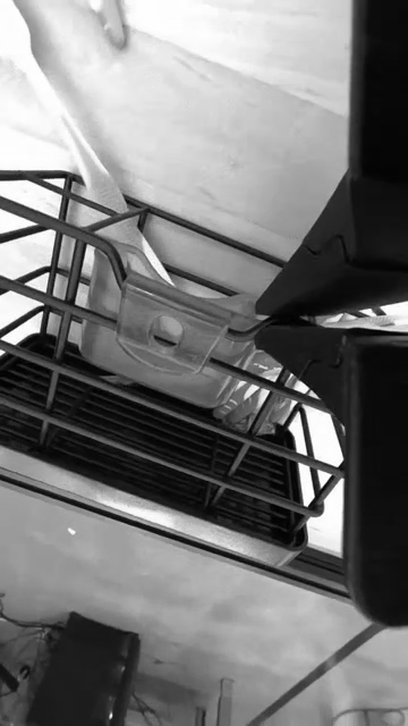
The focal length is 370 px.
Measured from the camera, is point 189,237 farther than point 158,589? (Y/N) N
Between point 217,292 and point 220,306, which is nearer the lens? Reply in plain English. In the comparison between point 220,306 and point 217,292, the closer to the camera is point 220,306.
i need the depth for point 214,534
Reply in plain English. The photo places point 214,534 at a depth of 14.8 cm.
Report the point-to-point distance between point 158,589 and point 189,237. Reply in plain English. The distance of point 158,589 from point 189,237 is about 210.9 cm.
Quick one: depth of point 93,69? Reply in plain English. Point 93,69 has a depth from the camera of 13.8 cm.
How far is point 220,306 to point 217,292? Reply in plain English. The segment joining point 220,306 and point 217,292 has a length of 6.6 cm.
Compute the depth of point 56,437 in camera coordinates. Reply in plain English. Measured from the camera, point 56,437 is 15.4 cm away.
